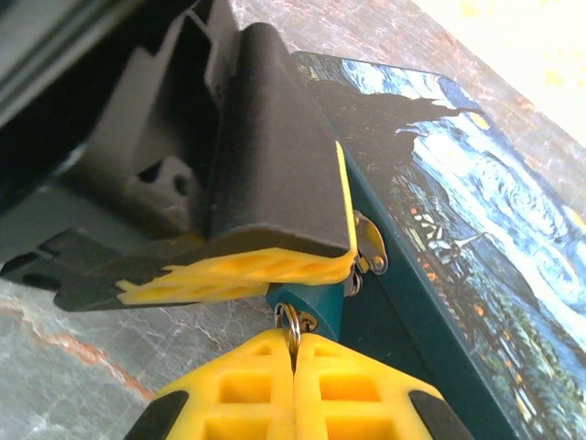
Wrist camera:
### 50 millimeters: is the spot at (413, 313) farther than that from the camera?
Yes

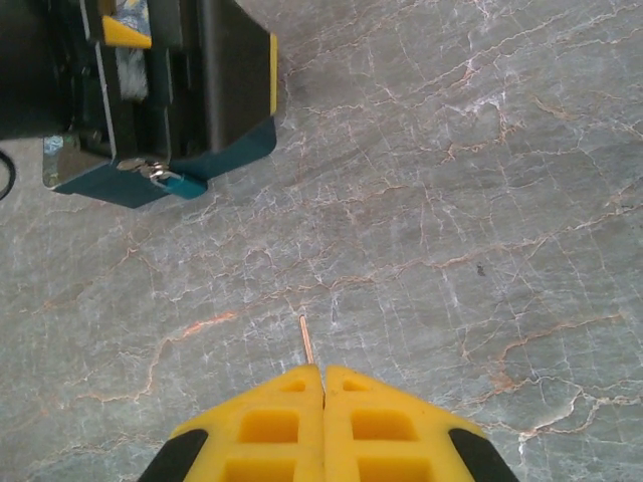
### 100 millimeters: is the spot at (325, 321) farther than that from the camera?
Yes

